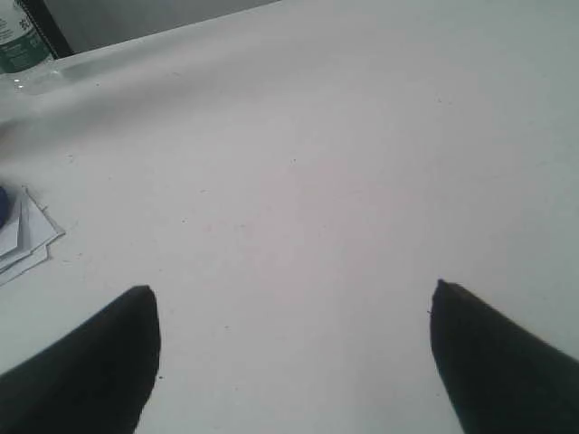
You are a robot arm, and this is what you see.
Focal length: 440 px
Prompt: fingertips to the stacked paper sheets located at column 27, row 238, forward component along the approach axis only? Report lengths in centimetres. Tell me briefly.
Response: Estimated 24.1 centimetres.

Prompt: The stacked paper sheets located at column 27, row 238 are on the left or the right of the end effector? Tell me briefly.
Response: My answer: left.

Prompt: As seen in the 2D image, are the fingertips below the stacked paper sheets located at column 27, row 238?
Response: Yes.

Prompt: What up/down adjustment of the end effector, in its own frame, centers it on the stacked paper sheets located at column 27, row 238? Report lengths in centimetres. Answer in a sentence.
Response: The gripper should go 9.3 centimetres down.

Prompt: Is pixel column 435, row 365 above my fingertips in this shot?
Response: No.

